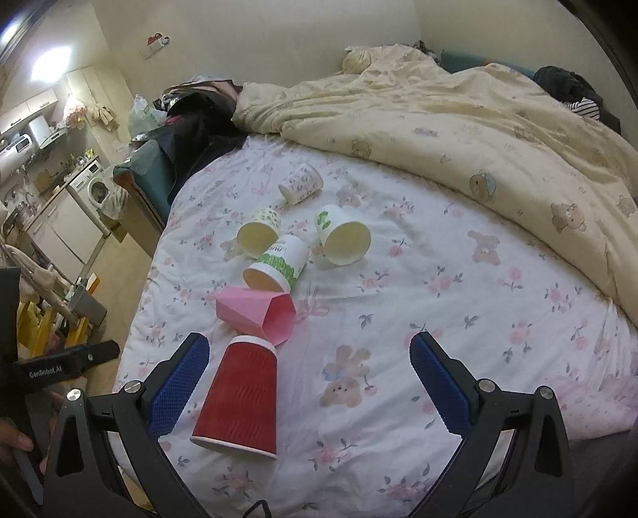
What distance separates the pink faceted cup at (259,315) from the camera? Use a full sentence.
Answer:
Measured from the camera, the pink faceted cup at (259,315) is 26.6 centimetres away.
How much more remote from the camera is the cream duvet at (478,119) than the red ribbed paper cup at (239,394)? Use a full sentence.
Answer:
Seen from the camera, the cream duvet at (478,119) lies further off than the red ribbed paper cup at (239,394) by about 21.4 centimetres.
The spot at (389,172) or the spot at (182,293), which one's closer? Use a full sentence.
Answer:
Between the spot at (182,293) and the spot at (389,172), the one closer to the camera is the spot at (182,293).
